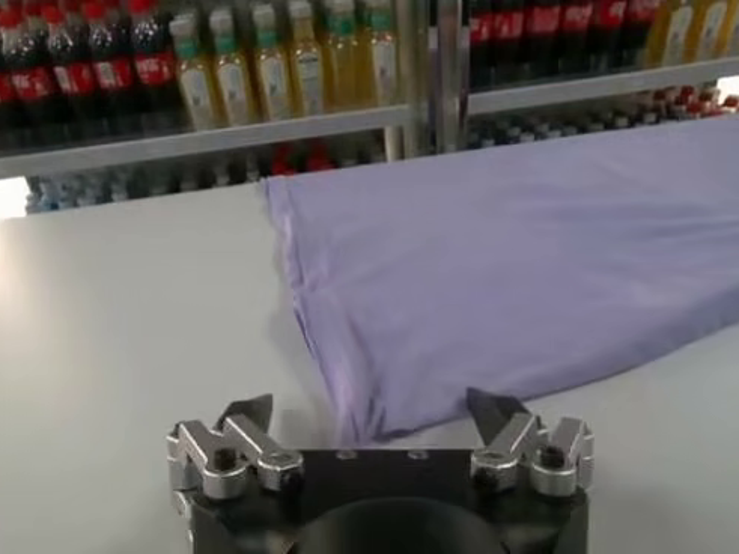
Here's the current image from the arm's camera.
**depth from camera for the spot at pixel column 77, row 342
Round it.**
0.29 metres

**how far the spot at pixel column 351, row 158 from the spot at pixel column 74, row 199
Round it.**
0.64 metres

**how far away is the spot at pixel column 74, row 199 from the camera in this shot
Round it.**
1.09 metres

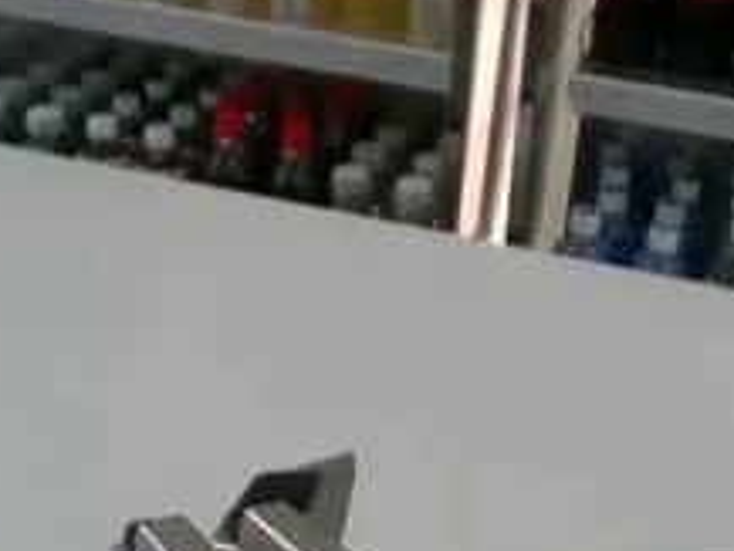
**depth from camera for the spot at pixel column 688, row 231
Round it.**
1.15 metres

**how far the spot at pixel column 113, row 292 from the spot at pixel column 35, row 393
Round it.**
0.08 metres

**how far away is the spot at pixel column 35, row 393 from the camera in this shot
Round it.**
0.46 metres

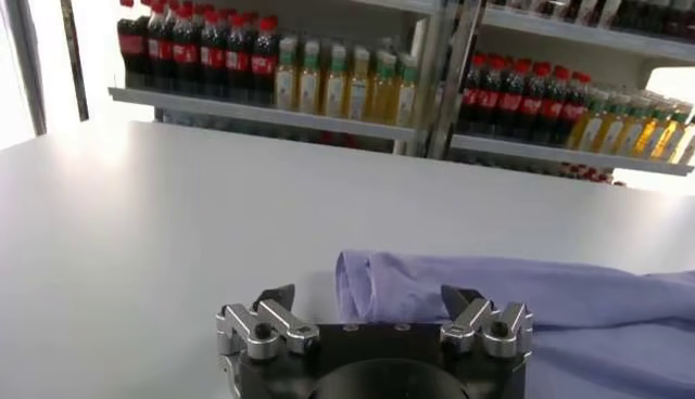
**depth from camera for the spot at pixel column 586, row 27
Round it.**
1.02 metres

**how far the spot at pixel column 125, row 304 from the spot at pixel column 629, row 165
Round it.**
1.46 metres

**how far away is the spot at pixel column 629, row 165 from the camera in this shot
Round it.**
1.19 metres

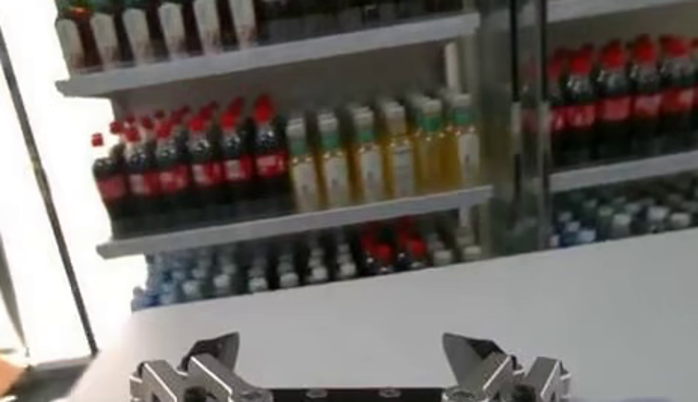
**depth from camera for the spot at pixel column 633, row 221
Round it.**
1.22 metres

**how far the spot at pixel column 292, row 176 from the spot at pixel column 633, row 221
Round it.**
0.81 metres

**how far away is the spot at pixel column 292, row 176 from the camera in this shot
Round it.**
1.09 metres

